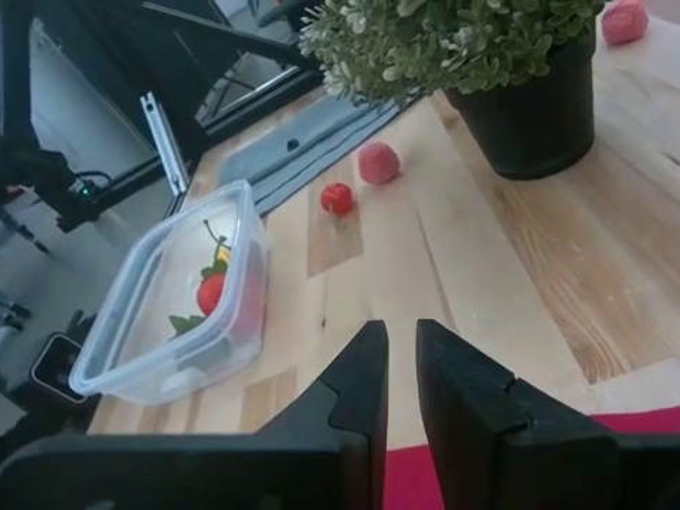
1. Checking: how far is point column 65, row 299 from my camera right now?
3.132m
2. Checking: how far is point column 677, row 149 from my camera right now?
0.240m
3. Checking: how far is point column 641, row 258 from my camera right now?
0.206m
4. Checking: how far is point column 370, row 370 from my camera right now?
0.077m
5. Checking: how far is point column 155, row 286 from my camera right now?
0.391m
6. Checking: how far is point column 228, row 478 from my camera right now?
0.036m
